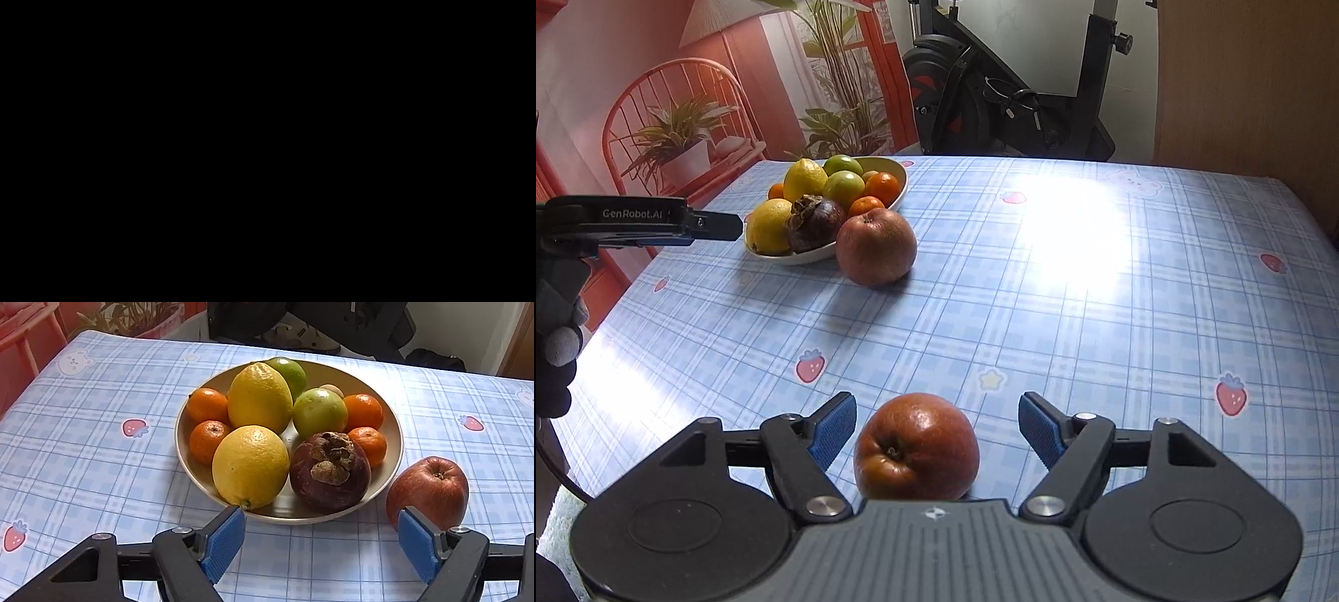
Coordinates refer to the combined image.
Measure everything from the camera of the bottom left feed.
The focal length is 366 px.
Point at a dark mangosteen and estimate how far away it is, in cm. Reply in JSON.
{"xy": [330, 470], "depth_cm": 23.6}
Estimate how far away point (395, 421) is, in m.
0.32
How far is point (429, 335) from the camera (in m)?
1.26
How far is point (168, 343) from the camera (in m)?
0.45
